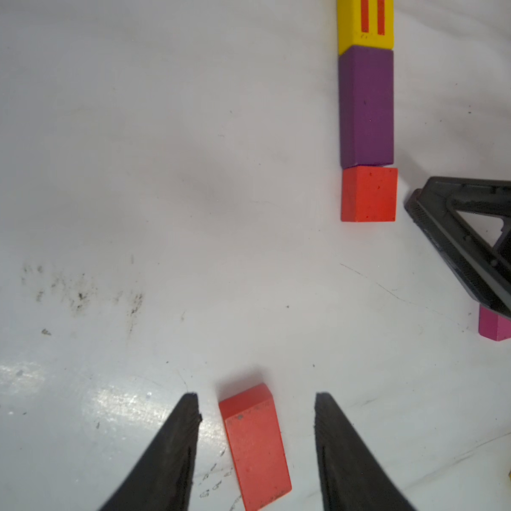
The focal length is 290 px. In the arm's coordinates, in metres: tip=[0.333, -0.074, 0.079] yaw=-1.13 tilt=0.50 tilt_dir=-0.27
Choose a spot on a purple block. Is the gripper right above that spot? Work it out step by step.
Purple block: pixel (365, 64)
Going straight down, the gripper lands at: (216, 334)
Offset right in the picture: about 0.081 m
Offset up in the picture: about 0.138 m
Picture right, in the arm's axes = (cos(yaw), sin(yaw)) = (cos(-1.13), sin(-1.13)) = (0.427, -0.904)
Picture up, in the arm's axes = (-sin(yaw), cos(yaw)) = (0.904, 0.427)
Move = offset right * picture right + offset up * picture up = 0.081 * (0.427, -0.904) + 0.138 * (0.904, 0.427) = (0.159, -0.014) m
New position = tip + move = (0.333, -0.074) + (0.159, -0.014) = (0.492, -0.088) m
Length of the move = sqrt(0.159^2 + (-0.014)^2) = 0.160 m
Lined up (within 0.02 m)? 0.160 >= 0.02, so no
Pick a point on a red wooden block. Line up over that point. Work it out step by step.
Red wooden block: pixel (368, 183)
Going straight down, the gripper lands at: (216, 334)
Offset right in the picture: about 0.085 m
Offset up in the picture: about 0.078 m
Picture right, in the arm's axes = (cos(yaw), sin(yaw)) = (cos(-1.13), sin(-1.13)) = (0.427, -0.904)
Picture up, in the arm's axes = (-sin(yaw), cos(yaw)) = (0.904, 0.427)
Move = offset right * picture right + offset up * picture up = 0.085 * (0.427, -0.904) + 0.078 * (0.904, 0.427) = (0.107, -0.044) m
New position = tip + move = (0.333, -0.074) + (0.107, -0.044) = (0.440, -0.118) m
Length of the move = sqrt(0.107^2 + (-0.044)^2) = 0.116 m
Lined up to begin with (within 0.02 m)? 0.116 >= 0.02, so no
